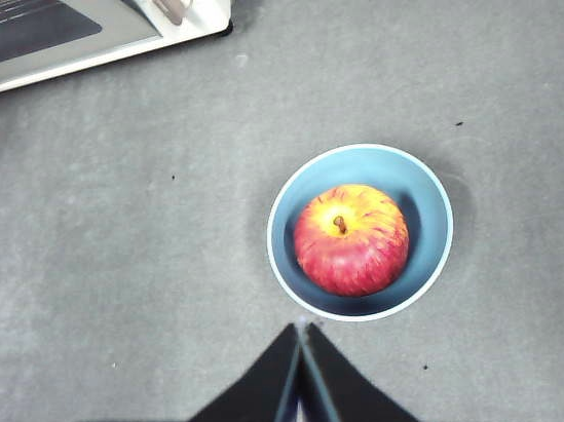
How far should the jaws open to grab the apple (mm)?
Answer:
73 mm
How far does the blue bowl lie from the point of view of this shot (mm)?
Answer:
310 mm
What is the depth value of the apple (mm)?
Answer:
285 mm
